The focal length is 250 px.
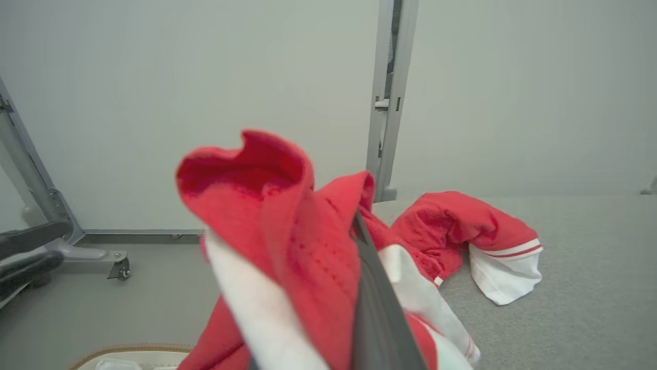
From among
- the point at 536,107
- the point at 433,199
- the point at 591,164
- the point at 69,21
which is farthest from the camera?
the point at 591,164

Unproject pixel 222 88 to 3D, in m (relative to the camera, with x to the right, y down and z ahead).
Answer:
(-0.258, -0.233, 0.616)

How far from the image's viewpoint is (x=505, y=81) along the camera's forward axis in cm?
62.8

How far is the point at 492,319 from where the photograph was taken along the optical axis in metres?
0.257

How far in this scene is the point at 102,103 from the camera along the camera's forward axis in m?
0.621

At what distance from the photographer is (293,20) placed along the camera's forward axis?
1.808 ft

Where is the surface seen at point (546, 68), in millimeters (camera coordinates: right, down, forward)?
(550, -290, 611)

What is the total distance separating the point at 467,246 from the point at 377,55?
0.477 m

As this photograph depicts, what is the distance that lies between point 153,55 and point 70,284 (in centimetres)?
70.8

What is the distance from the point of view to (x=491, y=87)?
0.635m

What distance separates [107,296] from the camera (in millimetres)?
680

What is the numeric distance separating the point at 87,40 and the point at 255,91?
1.286 feet

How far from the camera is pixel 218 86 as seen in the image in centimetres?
61.5

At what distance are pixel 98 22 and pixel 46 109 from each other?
294 mm

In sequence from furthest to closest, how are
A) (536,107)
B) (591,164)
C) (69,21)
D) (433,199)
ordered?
(591,164), (536,107), (69,21), (433,199)

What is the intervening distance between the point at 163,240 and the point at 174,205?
20.6 cm

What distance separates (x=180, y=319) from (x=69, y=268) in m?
0.470

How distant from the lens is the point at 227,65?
23.23 inches

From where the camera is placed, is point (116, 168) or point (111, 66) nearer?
point (111, 66)

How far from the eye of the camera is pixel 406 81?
2.059 feet

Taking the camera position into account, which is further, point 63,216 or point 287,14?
point 63,216

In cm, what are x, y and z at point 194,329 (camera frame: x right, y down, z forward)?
(-32.6, 35.5, 60.7)

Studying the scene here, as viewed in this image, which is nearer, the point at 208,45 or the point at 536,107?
the point at 208,45
